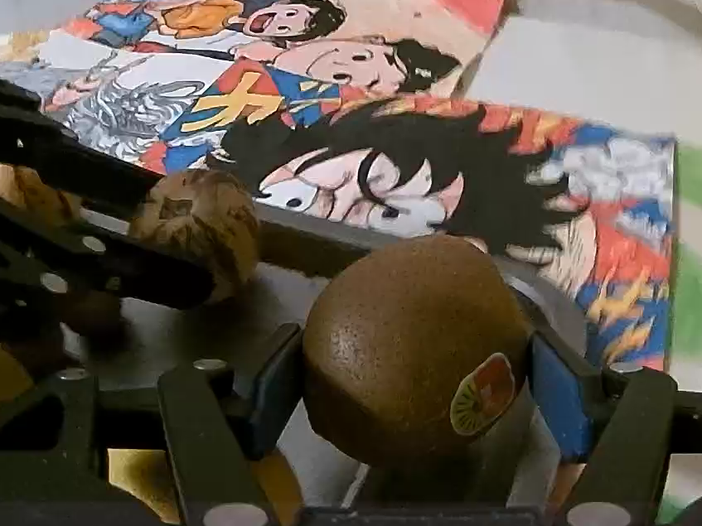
Operator: From this photo, how wide is the brown kiwi @ <418, 336>, in inches? Answer in JSON.
Robot: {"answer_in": 2.0}
Operator: Which one is more in the foreground, the brown kiwi @ <418, 336> or the cartoon-printed sheet @ <380, 37>? Answer in JSON.
Robot: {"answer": "brown kiwi"}
